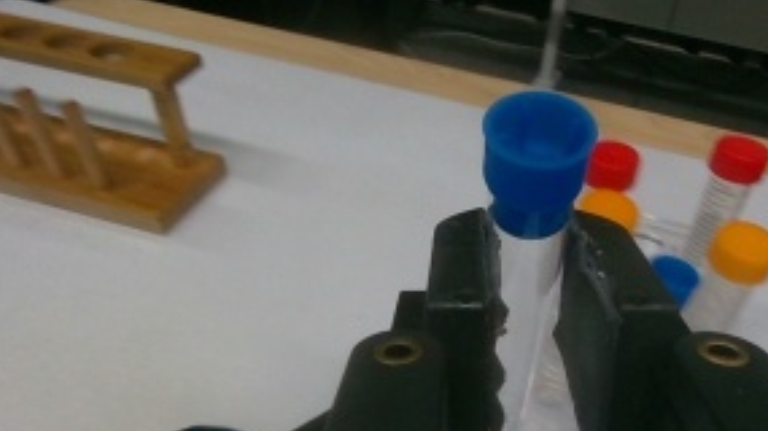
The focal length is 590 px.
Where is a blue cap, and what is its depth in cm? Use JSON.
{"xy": [537, 125], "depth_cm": 7.4}
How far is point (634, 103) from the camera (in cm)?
180.8
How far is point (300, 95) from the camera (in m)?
0.476
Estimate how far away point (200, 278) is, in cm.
31.9
